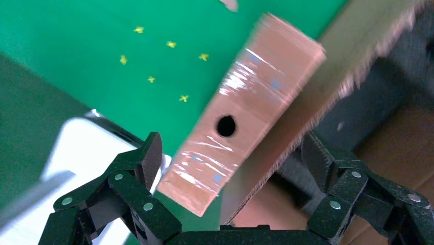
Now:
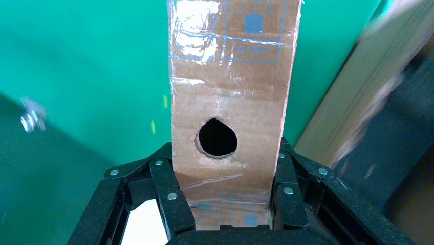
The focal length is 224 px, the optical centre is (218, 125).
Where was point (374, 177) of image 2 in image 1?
[346, 131]
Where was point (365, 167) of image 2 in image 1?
[340, 121]
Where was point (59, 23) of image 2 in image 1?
out of view
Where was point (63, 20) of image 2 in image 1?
out of view
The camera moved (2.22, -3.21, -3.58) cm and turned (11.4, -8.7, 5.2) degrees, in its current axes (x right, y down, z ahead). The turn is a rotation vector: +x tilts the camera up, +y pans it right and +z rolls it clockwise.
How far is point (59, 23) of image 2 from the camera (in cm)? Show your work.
Same point in image 1: out of view, so can't triangulate
Estimated depth ≈ 51.0 cm
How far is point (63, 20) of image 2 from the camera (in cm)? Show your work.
Same point in image 1: out of view, so can't triangulate
Estimated depth ≈ 50.6 cm
